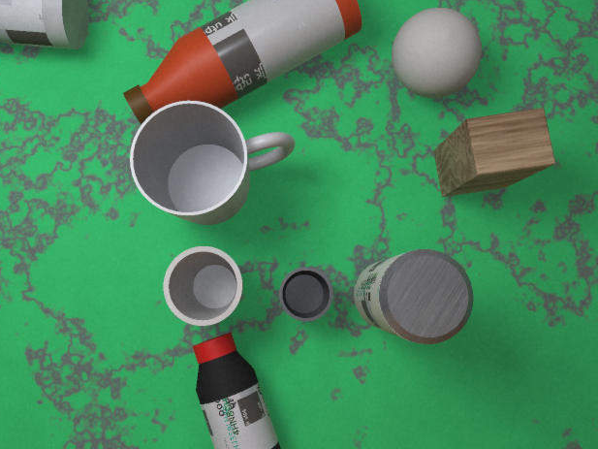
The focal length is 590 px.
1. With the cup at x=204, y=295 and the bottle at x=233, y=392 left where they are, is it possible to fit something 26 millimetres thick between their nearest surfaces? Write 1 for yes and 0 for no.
0
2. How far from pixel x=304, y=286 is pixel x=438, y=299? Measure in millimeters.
149 millimetres
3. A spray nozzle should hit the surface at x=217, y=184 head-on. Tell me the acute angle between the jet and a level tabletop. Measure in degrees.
90°
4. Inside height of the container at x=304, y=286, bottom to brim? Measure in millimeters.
41 millimetres
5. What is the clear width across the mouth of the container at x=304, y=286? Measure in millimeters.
34 millimetres
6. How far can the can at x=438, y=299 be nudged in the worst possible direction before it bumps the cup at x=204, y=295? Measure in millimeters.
81 millimetres
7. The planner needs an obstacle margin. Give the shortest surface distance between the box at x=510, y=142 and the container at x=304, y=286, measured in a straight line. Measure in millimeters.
115 millimetres
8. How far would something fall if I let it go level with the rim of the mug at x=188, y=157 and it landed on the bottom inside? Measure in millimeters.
90 millimetres
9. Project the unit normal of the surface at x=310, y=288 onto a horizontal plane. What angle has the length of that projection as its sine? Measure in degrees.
0°
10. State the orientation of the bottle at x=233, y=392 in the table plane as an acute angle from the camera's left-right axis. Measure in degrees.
70°
